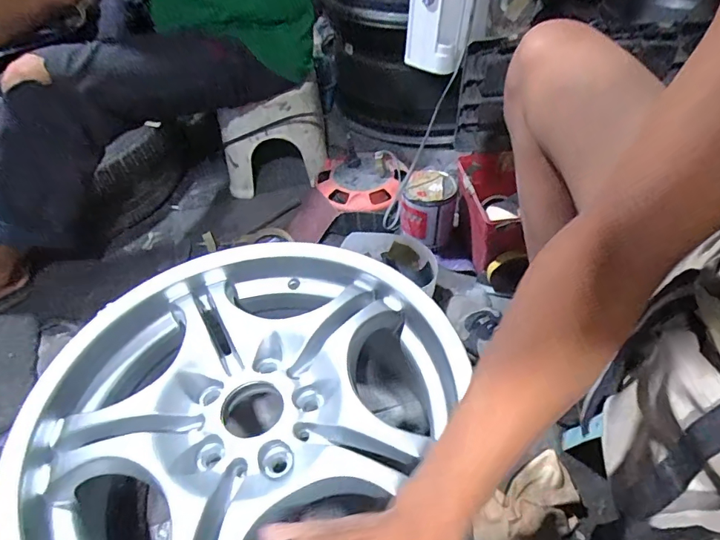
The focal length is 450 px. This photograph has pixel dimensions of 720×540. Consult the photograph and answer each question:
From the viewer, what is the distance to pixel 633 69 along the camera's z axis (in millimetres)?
453

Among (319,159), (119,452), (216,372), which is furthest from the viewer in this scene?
(319,159)

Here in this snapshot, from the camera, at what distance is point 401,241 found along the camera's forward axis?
2.639 feet

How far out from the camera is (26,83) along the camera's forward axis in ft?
1.93

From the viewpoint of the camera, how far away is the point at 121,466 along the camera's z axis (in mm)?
446

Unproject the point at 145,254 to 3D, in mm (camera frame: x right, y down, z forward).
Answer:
(-441, -31, 933)

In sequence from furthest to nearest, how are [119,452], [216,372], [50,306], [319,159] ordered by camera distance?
1. [319,159]
2. [50,306]
3. [216,372]
4. [119,452]

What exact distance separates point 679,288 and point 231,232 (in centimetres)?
78.5

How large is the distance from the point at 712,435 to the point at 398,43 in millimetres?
932

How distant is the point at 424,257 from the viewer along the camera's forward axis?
0.77 meters

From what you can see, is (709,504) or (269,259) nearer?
(709,504)

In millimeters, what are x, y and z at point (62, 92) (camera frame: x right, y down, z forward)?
(-401, -240, 614)

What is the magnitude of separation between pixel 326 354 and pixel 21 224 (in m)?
0.56

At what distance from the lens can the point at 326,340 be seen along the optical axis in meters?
0.53

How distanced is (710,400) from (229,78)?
0.85 m

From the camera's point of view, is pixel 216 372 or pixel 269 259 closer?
pixel 216 372

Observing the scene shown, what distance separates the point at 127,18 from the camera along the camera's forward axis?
1.01 m

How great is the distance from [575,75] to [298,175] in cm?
68.8

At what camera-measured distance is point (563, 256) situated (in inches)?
12.50

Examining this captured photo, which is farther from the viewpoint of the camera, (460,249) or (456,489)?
(460,249)

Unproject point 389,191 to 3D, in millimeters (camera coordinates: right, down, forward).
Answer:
(58, -156, 906)

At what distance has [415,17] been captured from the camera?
0.73 meters

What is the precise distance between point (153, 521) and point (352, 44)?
0.98m
